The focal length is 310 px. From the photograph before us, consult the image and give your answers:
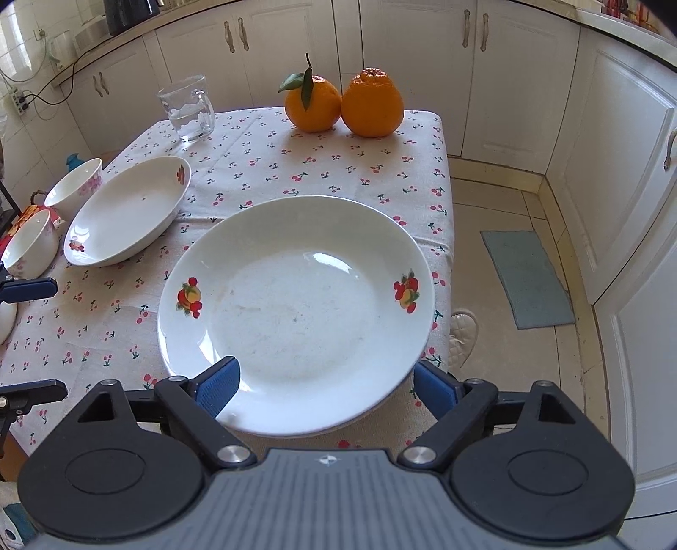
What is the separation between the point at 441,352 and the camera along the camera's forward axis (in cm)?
19.8

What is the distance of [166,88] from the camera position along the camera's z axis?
1.233ft

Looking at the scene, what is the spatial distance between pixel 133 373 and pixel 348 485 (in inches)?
8.76

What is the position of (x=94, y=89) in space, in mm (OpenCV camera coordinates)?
(-1217, -1043, 1031)

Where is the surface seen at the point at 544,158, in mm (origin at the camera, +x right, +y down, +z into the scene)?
(849, -521, 944)

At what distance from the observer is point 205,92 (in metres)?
0.379

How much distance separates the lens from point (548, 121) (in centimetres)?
81.5

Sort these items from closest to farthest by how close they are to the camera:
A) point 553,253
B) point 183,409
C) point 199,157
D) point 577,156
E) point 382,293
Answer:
point 183,409
point 382,293
point 199,157
point 577,156
point 553,253

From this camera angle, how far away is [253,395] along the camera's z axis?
163mm

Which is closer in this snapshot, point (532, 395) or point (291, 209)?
point (532, 395)

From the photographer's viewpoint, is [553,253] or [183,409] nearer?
[183,409]

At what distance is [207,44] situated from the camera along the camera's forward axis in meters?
0.866

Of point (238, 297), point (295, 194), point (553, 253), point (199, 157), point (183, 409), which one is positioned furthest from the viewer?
point (553, 253)

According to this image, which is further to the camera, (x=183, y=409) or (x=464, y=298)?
(x=464, y=298)

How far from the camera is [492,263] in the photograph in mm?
896

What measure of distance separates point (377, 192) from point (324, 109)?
150 mm

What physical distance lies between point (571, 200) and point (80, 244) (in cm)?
124.3

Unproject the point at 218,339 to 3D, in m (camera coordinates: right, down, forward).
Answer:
(-0.073, 0.032, 0.198)

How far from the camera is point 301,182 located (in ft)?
1.055

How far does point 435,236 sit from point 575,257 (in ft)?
2.783

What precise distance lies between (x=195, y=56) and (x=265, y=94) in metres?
0.353

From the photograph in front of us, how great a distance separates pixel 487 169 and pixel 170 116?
113.1cm

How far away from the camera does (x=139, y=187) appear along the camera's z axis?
34.3cm
